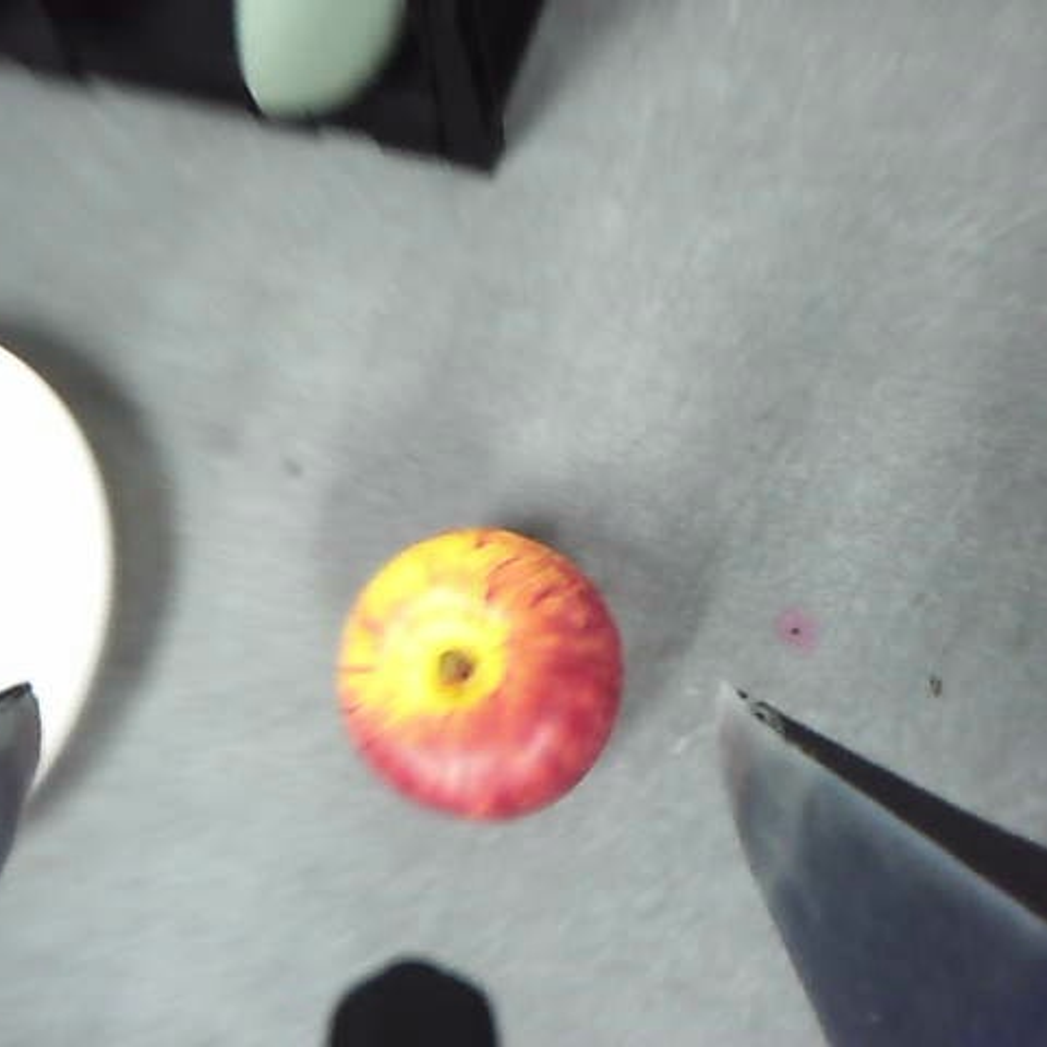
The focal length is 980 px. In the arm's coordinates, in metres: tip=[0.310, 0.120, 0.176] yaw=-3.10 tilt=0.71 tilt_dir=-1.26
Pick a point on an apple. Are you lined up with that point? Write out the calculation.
Apple: pixel (483, 672)
Going straight down, the gripper lands at: (490, 760)
Offset right in the picture ≈ -0.001 m
Offset up in the picture ≈ 0.020 m
Picture right, in the arm's axes = (cos(yaw), sin(yaw)) = (cos(-3.10), sin(-3.10)) = (-0.999, -0.042)
Picture up, in the arm's axes = (-sin(yaw), cos(yaw)) = (0.042, -0.999)
Move = offset right × picture right + offset up × picture up = -0.001 × (-0.999, -0.042) + 0.020 × (0.042, -0.999) = (0.002, -0.020) m
Goal = tip + move = (0.310, 0.120) + (0.002, -0.020) = (0.312, 0.100) m
Distance to move = √(0.002² + (-0.020)²) = 0.02010 m
Lined up (within 0.02 m)? 0.02010 ≥ 0.02, so no
